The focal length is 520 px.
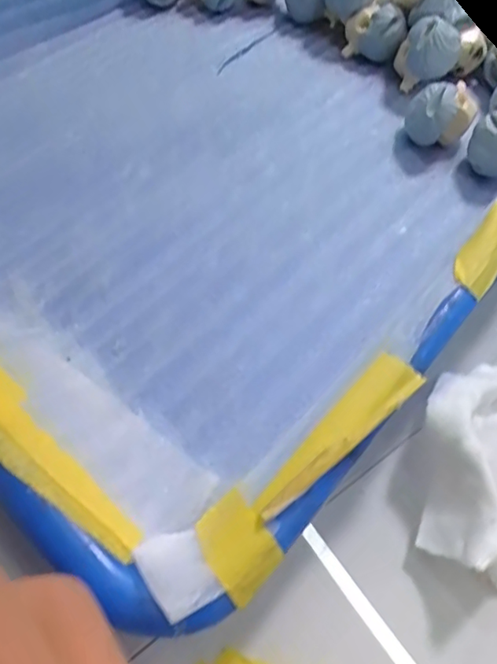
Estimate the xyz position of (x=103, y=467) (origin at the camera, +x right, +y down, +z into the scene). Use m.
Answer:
(-0.040, 0.038, 0.144)

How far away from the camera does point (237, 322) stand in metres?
0.180

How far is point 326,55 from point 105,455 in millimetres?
215

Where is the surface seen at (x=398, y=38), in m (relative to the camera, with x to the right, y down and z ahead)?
(0.068, -0.133, 0.238)

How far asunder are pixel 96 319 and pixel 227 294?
0.046m

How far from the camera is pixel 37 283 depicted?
0.183 meters

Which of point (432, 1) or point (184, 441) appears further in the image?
point (432, 1)

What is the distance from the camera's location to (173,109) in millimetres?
225

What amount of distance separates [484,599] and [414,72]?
0.681 feet

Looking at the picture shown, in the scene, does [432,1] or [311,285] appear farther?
[432,1]

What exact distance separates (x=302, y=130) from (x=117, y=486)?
163mm

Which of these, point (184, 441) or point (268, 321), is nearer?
point (184, 441)

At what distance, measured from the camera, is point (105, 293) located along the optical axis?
0.182 metres

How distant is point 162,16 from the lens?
265 millimetres

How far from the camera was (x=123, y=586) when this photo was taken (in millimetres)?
116

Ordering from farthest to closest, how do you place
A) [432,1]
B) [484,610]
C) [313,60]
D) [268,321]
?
[313,60]
[432,1]
[268,321]
[484,610]

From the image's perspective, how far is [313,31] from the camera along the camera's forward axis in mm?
262

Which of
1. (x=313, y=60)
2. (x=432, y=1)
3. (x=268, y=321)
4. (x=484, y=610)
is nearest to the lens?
(x=484, y=610)

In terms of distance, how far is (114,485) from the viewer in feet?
0.467

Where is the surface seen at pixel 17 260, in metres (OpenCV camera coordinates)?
(-0.085, -0.026, 0.191)

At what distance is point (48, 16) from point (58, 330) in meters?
0.170

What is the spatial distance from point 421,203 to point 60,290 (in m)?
0.143

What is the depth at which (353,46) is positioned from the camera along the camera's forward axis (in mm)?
249
